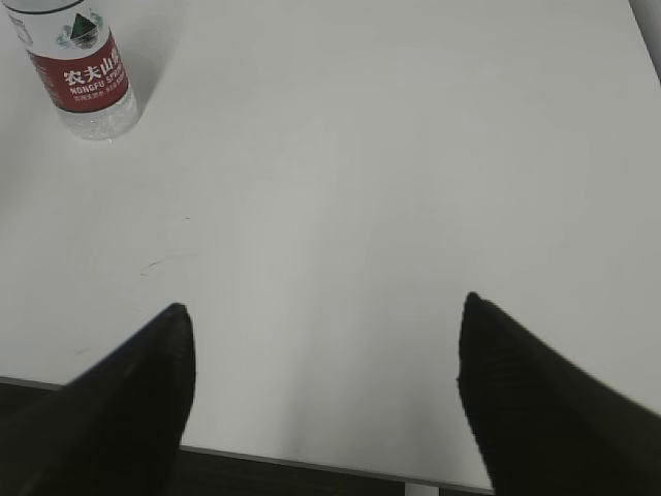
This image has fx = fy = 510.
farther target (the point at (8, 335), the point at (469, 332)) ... point at (8, 335)
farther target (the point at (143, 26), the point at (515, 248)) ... point at (143, 26)
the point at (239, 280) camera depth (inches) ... 14.7
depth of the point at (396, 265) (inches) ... 15.3
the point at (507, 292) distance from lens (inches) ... 14.9
